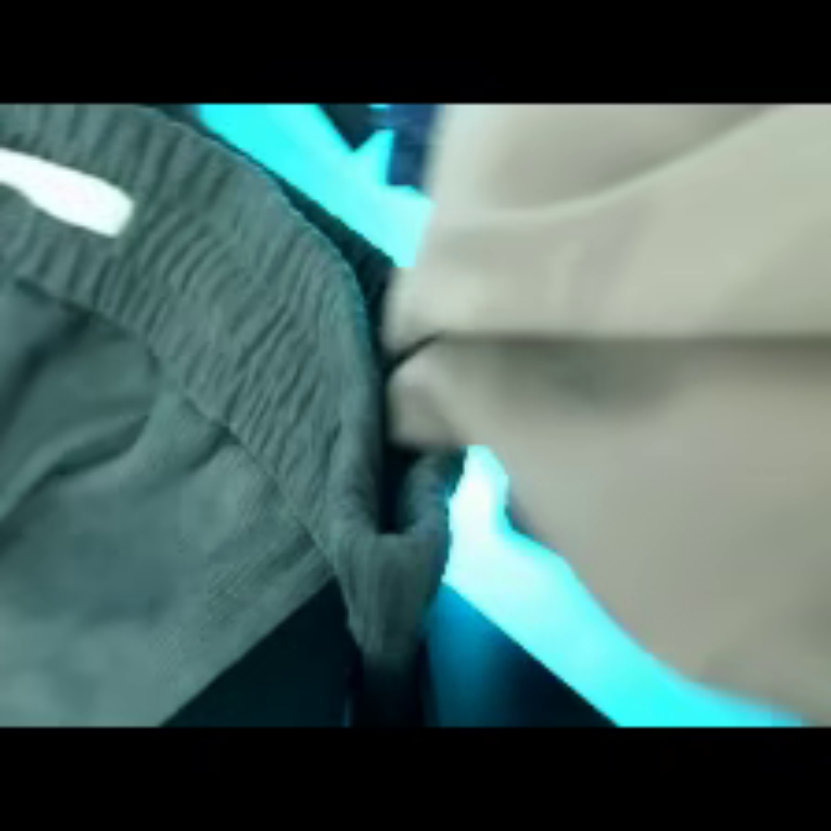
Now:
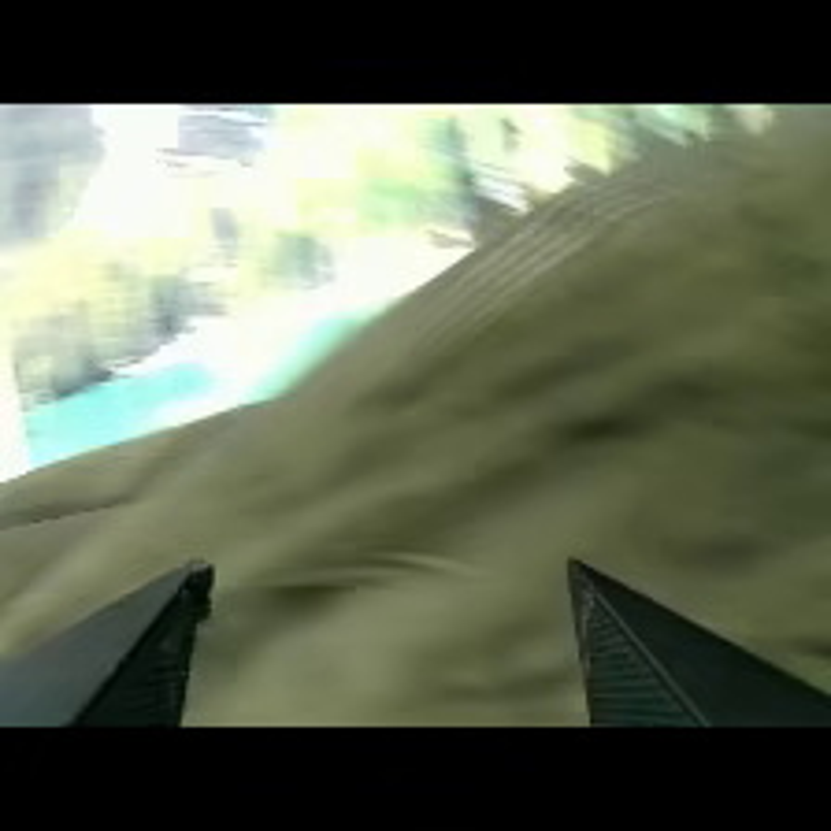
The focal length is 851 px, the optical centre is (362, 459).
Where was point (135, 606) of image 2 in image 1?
on the gripper
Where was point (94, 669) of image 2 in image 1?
on the gripper
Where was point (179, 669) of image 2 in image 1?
on the gripper
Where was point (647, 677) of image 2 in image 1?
on the gripper
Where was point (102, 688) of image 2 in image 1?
on the gripper
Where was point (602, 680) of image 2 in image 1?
on the gripper
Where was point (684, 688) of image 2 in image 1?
on the gripper
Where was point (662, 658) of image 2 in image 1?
on the gripper
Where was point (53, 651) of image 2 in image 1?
on the gripper
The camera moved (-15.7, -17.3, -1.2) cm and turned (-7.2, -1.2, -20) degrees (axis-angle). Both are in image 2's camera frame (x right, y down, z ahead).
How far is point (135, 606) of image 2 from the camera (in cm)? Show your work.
Match in image 1: it moves with the camera, so can't triangulate
Estimated depth ≈ 13.9 cm
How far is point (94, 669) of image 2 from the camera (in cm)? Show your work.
Match in image 1: it moves with the camera, so can't triangulate
Estimated depth ≈ 11.6 cm
